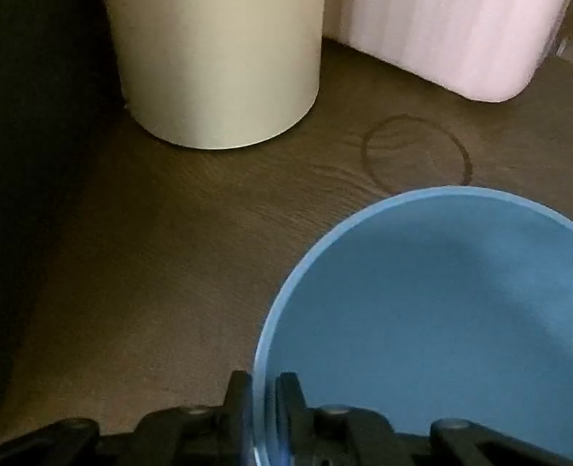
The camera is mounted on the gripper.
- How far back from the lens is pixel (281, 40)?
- 30.1 centimeters.
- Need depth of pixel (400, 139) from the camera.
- 36.6 centimeters.
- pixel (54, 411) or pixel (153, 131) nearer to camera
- Pixel (54, 411).
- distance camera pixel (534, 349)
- 20.2 centimeters.
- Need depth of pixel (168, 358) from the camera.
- 27.8 centimeters.
